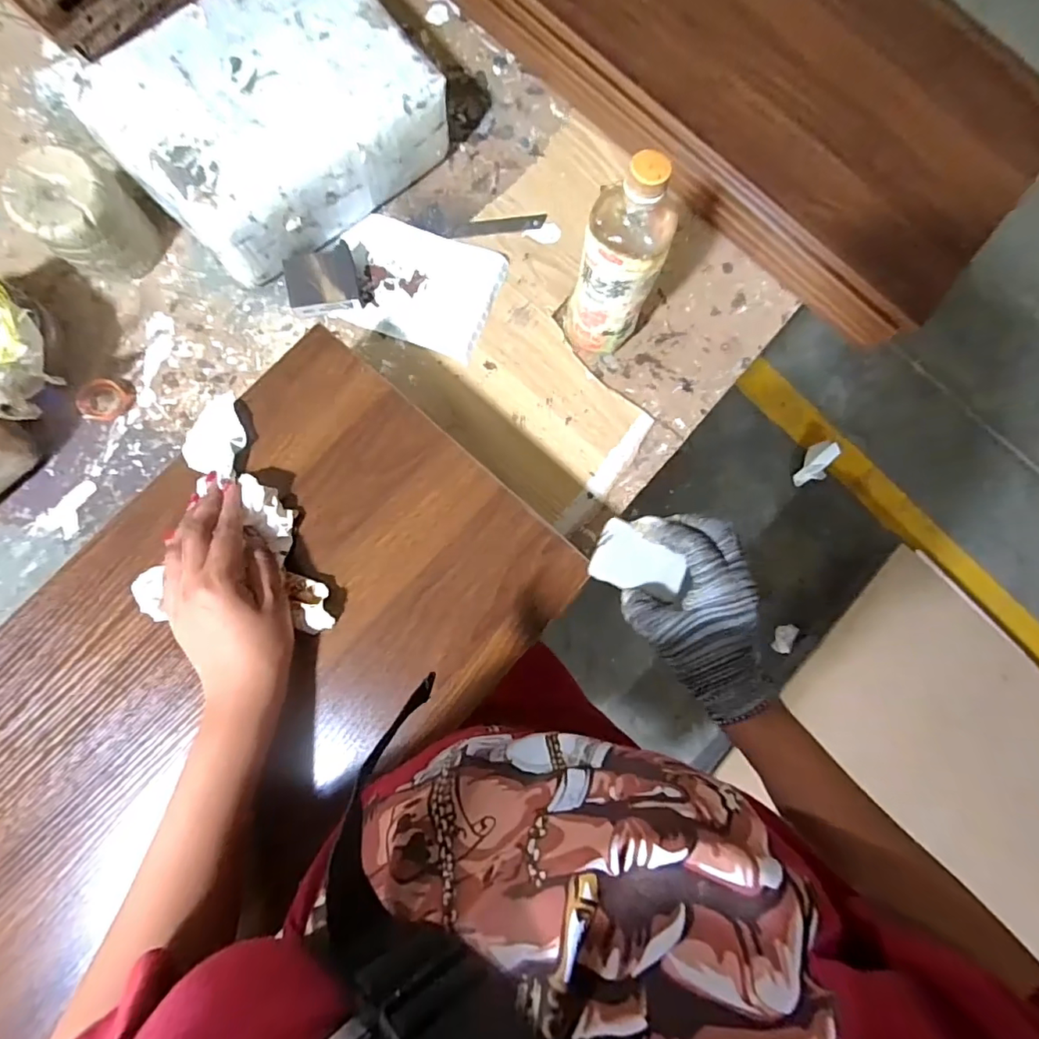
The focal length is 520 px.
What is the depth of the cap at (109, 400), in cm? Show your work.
Edges: (75, 400), (134, 400)
Real size ~ 5.9 cm
Size in the image = 134 - 75 = 59 px
Distance = focal length * real size / size in the image = 520 * 5.9 / 59 = 52.0 cm
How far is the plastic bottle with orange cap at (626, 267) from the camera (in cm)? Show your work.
Edges: (657, 151), (586, 360)
Real size ~ 19.4 cm
Size in the image = sqrt((657 - 586)**2 + (360 - 151)**2) = 221 px
Distance = focal length * real size / size in the image = 520 * 19.4 / 221 = 45.6 cm
